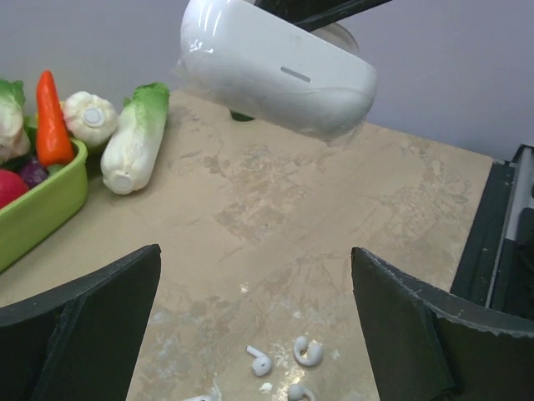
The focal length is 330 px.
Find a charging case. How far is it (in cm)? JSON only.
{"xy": [249, 62], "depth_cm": 9.1}
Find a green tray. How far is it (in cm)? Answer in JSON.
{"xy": [42, 210], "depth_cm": 39.2}
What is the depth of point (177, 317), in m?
0.333
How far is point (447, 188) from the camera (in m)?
0.493
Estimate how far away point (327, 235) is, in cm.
42.1
